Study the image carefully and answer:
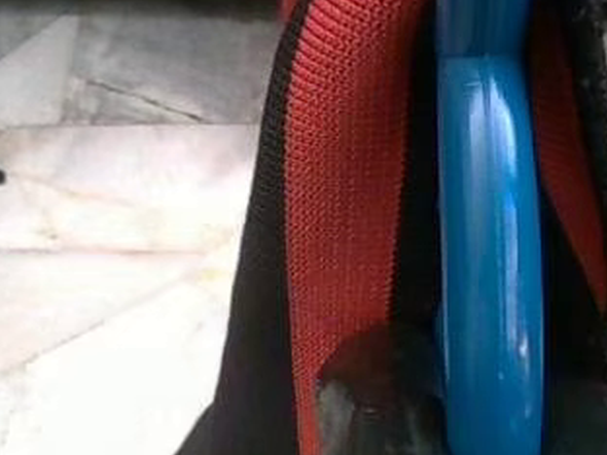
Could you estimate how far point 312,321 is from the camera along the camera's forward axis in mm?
106

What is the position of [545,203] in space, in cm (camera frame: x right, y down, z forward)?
(2.6, -0.3, 8.1)

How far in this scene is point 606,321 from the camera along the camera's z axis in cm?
7.9

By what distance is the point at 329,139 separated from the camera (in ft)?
0.31

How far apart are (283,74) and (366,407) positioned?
42 mm

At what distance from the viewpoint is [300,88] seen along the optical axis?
3.70 inches

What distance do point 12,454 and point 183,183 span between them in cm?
44.3

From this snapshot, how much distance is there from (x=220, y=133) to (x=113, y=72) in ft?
0.75

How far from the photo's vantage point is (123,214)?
113.4 cm

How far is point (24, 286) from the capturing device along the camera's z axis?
1.06 m

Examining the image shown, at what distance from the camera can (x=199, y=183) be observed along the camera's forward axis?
1.17m

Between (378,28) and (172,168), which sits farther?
(172,168)

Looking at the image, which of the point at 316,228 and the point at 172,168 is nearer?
the point at 316,228

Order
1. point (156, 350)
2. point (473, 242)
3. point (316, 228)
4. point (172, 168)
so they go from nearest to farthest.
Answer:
point (473, 242) → point (316, 228) → point (156, 350) → point (172, 168)

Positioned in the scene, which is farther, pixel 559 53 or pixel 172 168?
pixel 172 168

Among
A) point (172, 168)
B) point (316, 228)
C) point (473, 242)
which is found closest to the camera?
point (473, 242)

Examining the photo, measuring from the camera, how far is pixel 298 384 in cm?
11.3

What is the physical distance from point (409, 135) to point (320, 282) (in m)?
0.02

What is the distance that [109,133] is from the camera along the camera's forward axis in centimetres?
124.5

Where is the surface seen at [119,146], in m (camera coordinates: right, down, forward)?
(-0.271, -0.118, 1.225)

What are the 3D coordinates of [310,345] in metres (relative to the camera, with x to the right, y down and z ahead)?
(0.001, 0.016, 0.108)

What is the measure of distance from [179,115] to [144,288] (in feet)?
1.10
